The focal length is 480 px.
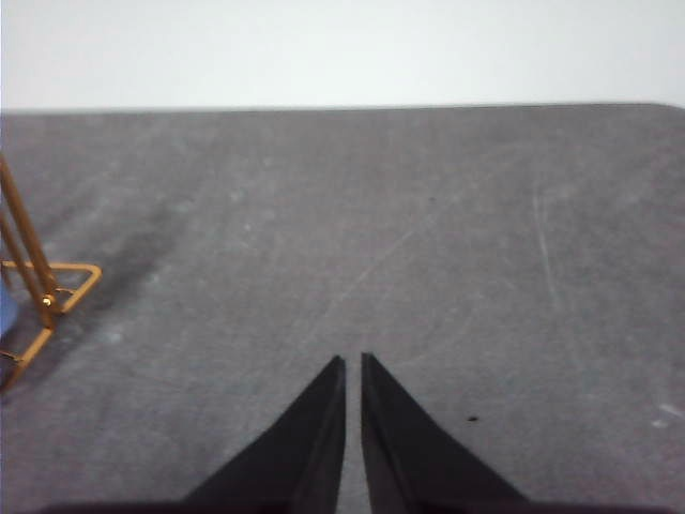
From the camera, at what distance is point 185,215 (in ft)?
1.409

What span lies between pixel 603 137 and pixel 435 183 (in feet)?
0.804

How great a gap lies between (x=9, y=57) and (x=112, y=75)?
0.474 feet

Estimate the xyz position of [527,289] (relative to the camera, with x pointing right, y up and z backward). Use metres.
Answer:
(0.121, -0.024, -0.333)

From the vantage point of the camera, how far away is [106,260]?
372mm

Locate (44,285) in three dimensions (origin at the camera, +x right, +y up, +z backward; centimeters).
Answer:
(-19.0, -1.9, -30.1)

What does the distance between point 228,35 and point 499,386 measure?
585 mm

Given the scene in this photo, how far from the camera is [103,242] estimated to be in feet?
1.296

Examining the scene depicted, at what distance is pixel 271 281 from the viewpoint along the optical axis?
347mm

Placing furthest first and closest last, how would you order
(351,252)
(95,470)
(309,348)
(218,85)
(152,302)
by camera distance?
(218,85) > (351,252) > (152,302) > (309,348) > (95,470)

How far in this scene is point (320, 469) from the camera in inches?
3.33

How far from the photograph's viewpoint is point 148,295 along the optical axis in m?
0.336

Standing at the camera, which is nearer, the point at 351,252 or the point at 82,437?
the point at 82,437

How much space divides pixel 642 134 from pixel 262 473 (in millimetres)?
644

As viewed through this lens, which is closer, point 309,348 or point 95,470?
point 95,470

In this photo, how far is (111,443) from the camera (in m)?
0.238

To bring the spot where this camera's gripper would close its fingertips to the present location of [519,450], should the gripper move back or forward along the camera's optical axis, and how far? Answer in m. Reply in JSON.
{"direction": "forward", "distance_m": 0.108}

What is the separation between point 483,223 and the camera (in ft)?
1.343

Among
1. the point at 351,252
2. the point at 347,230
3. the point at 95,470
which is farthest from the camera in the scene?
the point at 347,230

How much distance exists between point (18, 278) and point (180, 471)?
8.91 inches

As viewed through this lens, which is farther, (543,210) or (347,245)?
(543,210)

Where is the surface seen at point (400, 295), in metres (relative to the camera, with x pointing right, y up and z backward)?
(0.034, -0.027, -0.331)

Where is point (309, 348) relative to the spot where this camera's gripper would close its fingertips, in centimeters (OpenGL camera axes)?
(-2.6, -2.6, -16.7)

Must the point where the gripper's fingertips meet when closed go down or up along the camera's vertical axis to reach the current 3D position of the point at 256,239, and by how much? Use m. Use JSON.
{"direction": "up", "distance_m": 0.043}

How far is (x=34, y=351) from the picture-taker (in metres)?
0.291

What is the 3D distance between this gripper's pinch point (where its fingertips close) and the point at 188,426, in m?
0.159

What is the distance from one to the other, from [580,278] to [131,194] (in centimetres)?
40.1
